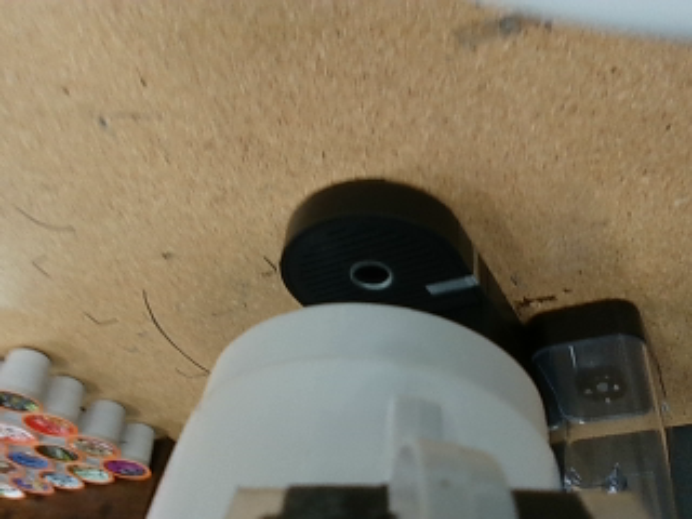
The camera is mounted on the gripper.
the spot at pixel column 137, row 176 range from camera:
41 centimetres.
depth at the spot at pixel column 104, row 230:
46 centimetres.
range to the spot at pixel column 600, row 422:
43 centimetres.
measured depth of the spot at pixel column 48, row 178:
42 centimetres.
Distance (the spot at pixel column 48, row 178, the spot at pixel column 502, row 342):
31 centimetres.
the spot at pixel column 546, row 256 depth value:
44 centimetres.
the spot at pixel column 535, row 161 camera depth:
37 centimetres.
